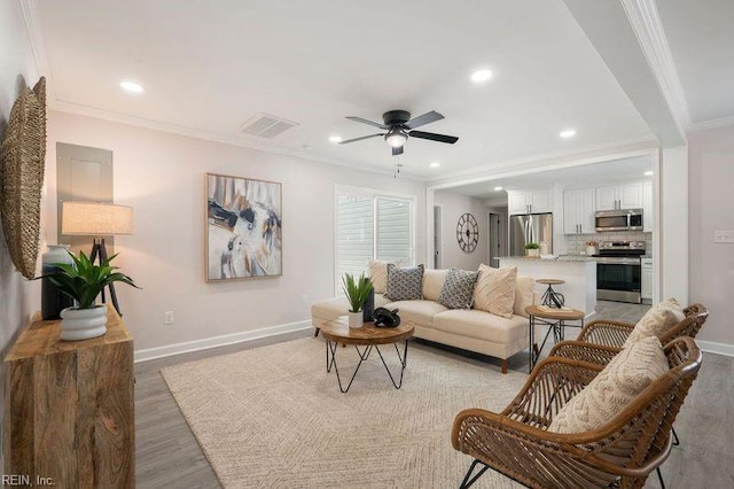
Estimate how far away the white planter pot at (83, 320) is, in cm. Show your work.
Endpoints: (60, 322), (106, 322)
Physical size ≈ 18.5 cm
Size in the image = 106 − 60 = 46 px
Focal length ≈ 340 px
Depth = focal length × physical size ÷ size in the image = 340 × 18.5 ÷ 46 = 136.7 cm
